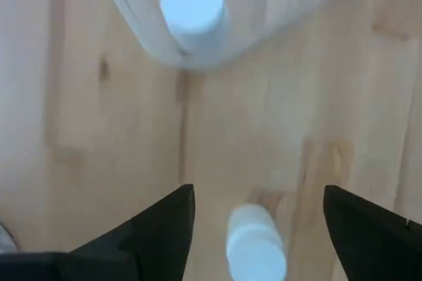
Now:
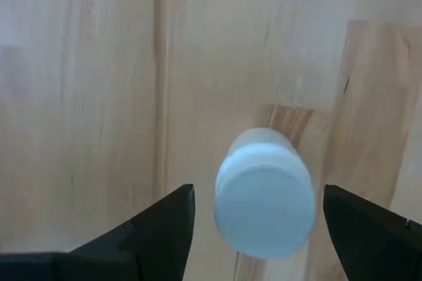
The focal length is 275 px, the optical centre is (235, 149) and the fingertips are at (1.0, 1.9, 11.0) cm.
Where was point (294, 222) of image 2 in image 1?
[274, 273]
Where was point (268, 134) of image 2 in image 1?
[255, 210]
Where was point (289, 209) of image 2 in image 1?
[270, 266]
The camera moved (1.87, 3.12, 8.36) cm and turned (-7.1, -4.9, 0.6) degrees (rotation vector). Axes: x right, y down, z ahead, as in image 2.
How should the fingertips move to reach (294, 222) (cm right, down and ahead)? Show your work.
In image 1: (274, 273)
Lens distortion: small, but there's too little parallax to triangulate reliably
Depth by eye: about 10.4 cm
Right of the camera = (x - centre x) * depth / focal length = (294 - 235) * 10.4 / 275 = 2.2 cm
Down from the camera = (y - centre y) * depth / focal length = (222 - 149) * 10.4 / 275 = 2.8 cm
Offset = (right, down, depth) - fingertips = (2.2, 2.8, 10.4) - (1.0, 1.9, 11.0) = (1.2, 0.9, -0.6) cm
If I closed now, would that point be between the fingertips? yes
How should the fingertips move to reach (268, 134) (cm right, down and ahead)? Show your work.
In image 1: (255, 210)
Lens distortion: small
Without the rotation = (255, 210) rotated by (7.1, 4.9, -0.6) degrees = (279, 175)
Parallax in y = 175 - 134 = 41 px
Pixels from centre = 175 - 149 = 26 px
Depth = (focal length * move down - pixels from centre * move ahead) / parallax = (275 * 3.12 - 26 * 8.36) / 41 = (858 - 217.36) / 41 = 640.64 / 41 = 15.6 cm
Right of the camera = (x - centre x) * depth / focal length = (268 - 235) * 15.6 / 275 = 1.9 cm
Down from the camera = (y - centre y) * depth / focal length = (134 - 149) * 15.6 / 275 = -0.9 cm
Offset = (right, down, depth) - fingertips = (1.9, -0.9, 15.6) - (1.0, 1.9, 11.0) = (0.9, -2.8, 4.6) cm
If I closed now, would that point be between the fingertips? no
